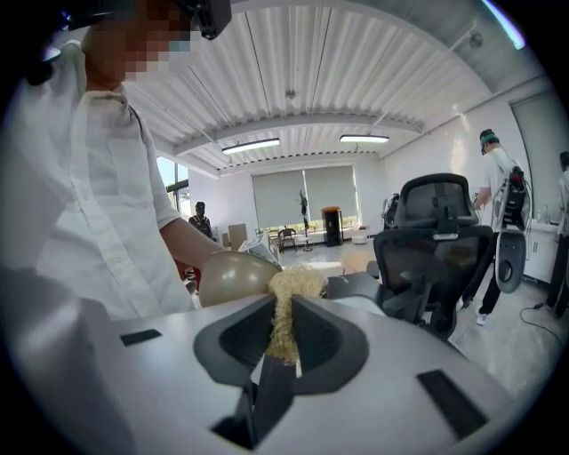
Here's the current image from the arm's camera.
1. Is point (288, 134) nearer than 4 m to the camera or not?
yes
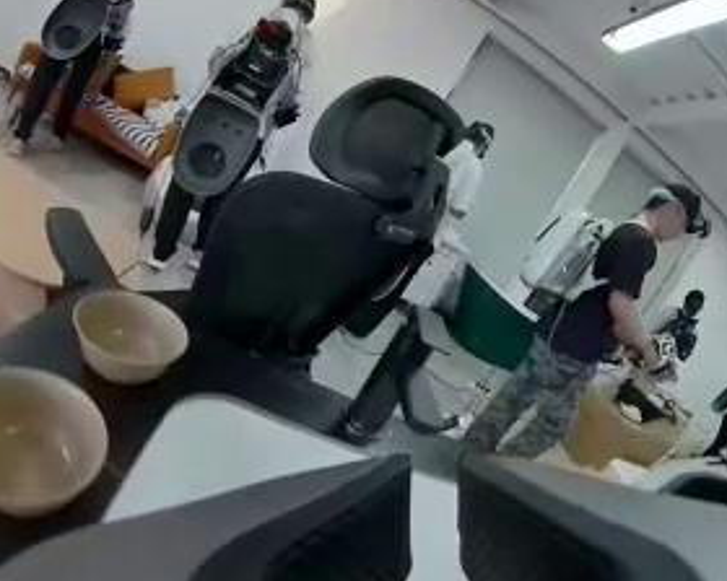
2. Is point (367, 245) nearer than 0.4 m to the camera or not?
no
